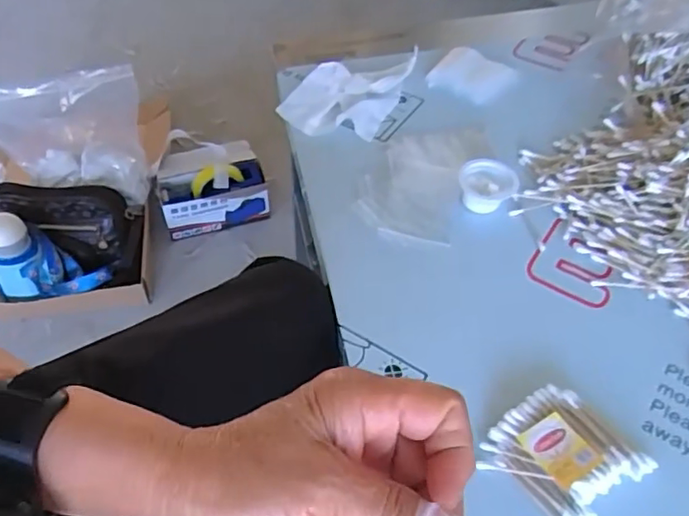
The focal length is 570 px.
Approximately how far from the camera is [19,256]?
2.933 feet

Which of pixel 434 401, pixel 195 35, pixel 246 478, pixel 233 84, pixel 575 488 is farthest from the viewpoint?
pixel 195 35

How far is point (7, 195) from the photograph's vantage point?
0.95 meters

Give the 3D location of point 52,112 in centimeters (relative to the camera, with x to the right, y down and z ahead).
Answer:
(-51.1, -25.6, 95.9)

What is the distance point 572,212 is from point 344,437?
424mm

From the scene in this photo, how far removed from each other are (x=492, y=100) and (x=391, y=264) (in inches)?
10.10

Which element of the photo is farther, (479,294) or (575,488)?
(479,294)

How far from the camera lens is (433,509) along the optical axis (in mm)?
213

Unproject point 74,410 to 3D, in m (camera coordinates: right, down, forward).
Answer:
(-0.117, 0.066, 0.233)

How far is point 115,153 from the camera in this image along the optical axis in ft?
3.35

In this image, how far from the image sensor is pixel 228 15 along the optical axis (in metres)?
1.84

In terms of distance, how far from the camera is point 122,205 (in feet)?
3.27

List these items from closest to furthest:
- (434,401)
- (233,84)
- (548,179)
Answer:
(434,401) → (548,179) → (233,84)

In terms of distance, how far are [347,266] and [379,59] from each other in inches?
12.43

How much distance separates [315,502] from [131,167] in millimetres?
944

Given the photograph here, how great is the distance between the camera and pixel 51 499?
0.23 m

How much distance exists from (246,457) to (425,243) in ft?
1.24

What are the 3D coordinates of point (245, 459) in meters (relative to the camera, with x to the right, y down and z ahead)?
(-0.038, 0.076, 0.210)

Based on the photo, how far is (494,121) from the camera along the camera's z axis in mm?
658

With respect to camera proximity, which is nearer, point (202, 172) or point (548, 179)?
point (548, 179)

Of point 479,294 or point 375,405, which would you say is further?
point 479,294

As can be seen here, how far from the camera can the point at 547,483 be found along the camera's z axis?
1.353 ft

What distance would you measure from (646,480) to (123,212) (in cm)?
86.4
